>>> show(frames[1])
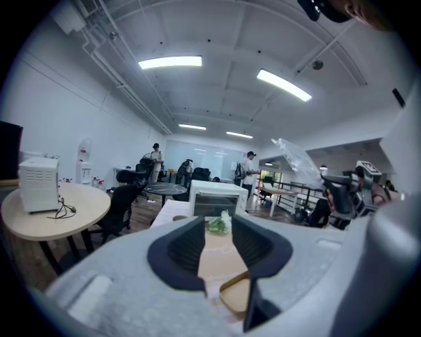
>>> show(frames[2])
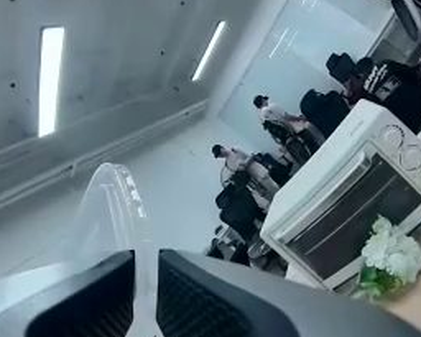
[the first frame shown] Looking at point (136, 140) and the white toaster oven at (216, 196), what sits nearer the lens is the white toaster oven at (216, 196).
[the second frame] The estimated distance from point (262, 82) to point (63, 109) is 3.78 m.
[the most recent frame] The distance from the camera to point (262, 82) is 4.89 m.
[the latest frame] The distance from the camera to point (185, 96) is 5.58 m.
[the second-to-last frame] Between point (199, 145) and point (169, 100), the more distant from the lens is point (199, 145).
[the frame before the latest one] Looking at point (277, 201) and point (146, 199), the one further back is point (277, 201).
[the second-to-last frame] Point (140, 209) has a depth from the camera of 1.83 m.
